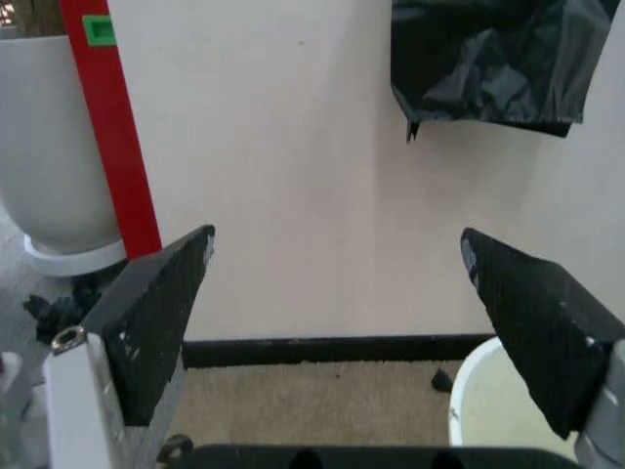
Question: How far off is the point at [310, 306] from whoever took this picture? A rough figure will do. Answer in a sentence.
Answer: Measured from the camera, the point at [310, 306] is 26 inches away.

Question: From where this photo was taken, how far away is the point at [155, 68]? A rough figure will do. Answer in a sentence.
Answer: From the lens, the point at [155, 68] is about 19 inches away.

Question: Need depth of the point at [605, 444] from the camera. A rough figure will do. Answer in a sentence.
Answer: The scene depth at the point at [605, 444] is 3 inches.

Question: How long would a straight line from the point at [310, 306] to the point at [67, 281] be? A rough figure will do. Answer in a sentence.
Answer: Taking depth into account, the point at [310, 306] and the point at [67, 281] are 29 inches apart.

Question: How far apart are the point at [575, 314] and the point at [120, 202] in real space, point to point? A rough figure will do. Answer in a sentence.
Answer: Taking depth into account, the point at [575, 314] and the point at [120, 202] are 32 inches apart.

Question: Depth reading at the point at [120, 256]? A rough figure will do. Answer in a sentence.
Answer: Relative to the camera, the point at [120, 256] sits at a depth of 35 inches.

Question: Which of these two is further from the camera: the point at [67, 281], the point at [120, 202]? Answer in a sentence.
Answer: Between the point at [67, 281] and the point at [120, 202], the greater distance from the camera belongs to the point at [67, 281].

